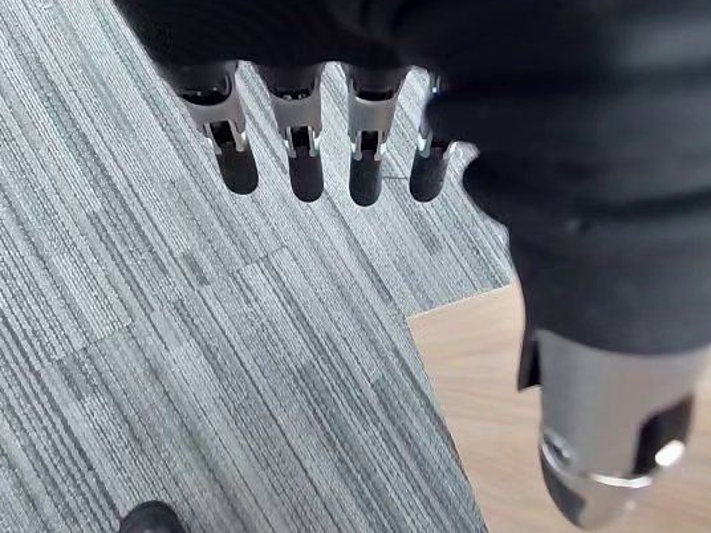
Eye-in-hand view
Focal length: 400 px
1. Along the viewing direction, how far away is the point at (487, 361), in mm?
Its depth is about 412 millimeters.
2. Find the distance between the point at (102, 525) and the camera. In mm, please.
Looks like 406 millimeters.
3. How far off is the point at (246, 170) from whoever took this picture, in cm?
16.2 centimeters.
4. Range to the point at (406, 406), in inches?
22.1 inches from the camera.
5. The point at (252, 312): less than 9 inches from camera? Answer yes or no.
no
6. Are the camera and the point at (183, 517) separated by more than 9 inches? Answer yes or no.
yes
